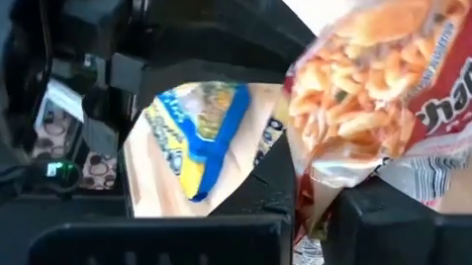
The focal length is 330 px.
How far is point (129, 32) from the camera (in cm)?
12.9
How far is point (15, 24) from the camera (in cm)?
7.2
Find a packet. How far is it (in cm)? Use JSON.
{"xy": [391, 80], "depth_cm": 8.4}
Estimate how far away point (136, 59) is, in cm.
13.0
